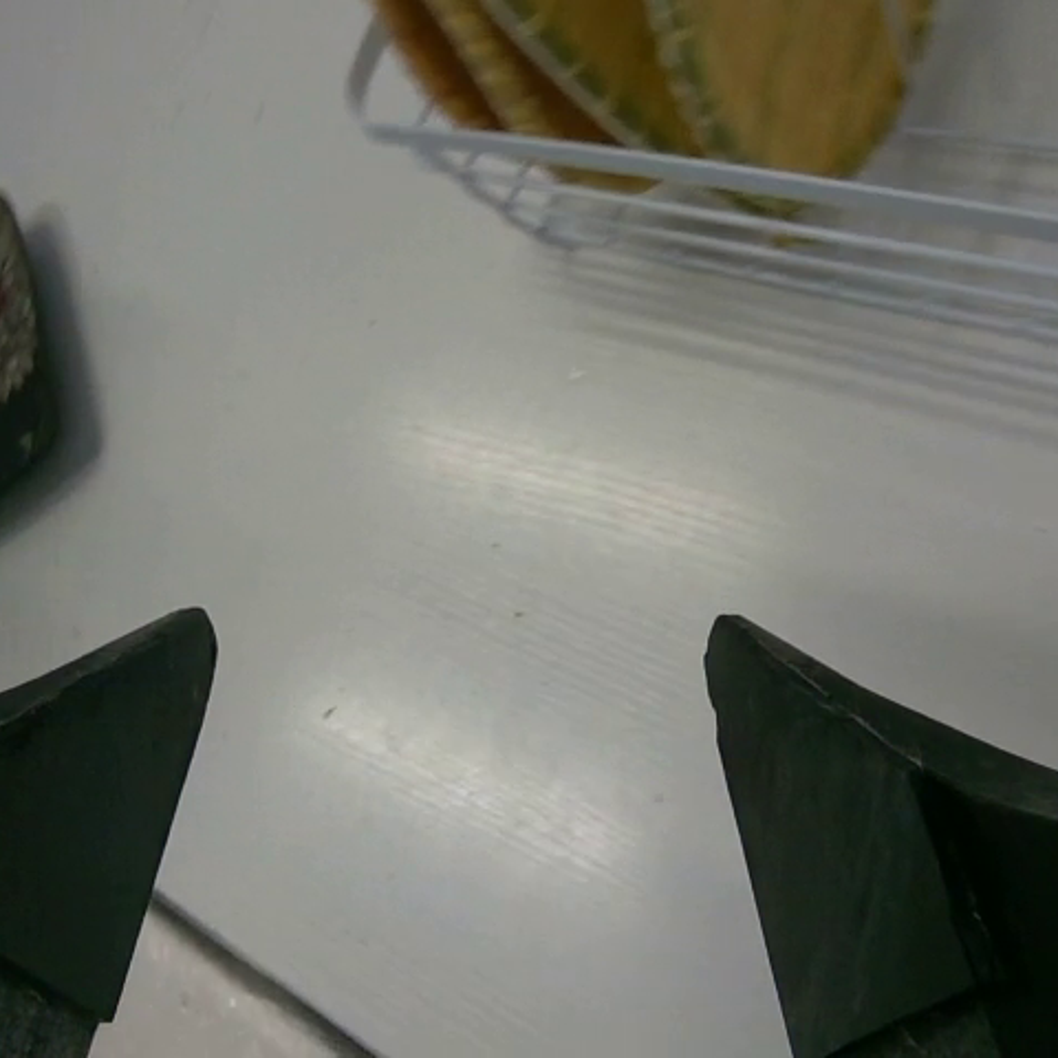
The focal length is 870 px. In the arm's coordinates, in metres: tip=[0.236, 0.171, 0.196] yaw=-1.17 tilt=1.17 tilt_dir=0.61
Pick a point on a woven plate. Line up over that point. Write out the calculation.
Woven plate: at (422, 45)
Where the gripper would land: (702, 692)
Offset right in the picture ≈ -0.039 m
Offset up in the picture ≈ 0.176 m
Picture right, in the arm's axes = (cos(yaw), sin(yaw)) = (cos(-1.17), sin(-1.17)) = (0.390, -0.921)
Picture up, in the arm's axes = (-sin(yaw), cos(yaw)) = (0.921, 0.390)
Move = offset right · picture right + offset up · picture up = -0.039 · (0.390, -0.921) + 0.176 · (0.921, 0.390) = (0.147, 0.105) m
Target = tip + move = (0.236, 0.171) + (0.147, 0.105) = (0.383, 0.276) m
Length of the move = √(0.147² + 0.105²) = 0.181 m
Lined up to begin with (within 0.02 m)? 0.181 ≥ 0.02, so no
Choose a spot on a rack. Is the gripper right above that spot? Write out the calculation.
Rack: at (1010, 175)
Where the gripper would land: (702, 692)
Offset right in the picture ≈ 0.118 m
Offset up in the picture ≈ 0.174 m
Picture right, in the arm's axes = (cos(yaw), sin(yaw)) = (cos(-1.17), sin(-1.17)) = (0.390, -0.921)
Picture up, in the arm's axes = (-sin(yaw), cos(yaw)) = (0.921, 0.390)
Move = offset right · picture right + offset up · picture up = 0.118 · (0.390, -0.921) + 0.174 · (0.921, 0.390) = (0.206, -0.041) m
Target = tip + move = (0.236, 0.171) + (0.206, -0.041) = (0.442, 0.130) m
Length of the move = √(0.206² + (-0.041)²) = 0.210 m
Lined up (within 0.02 m)? 0.210 ≥ 0.02, so no
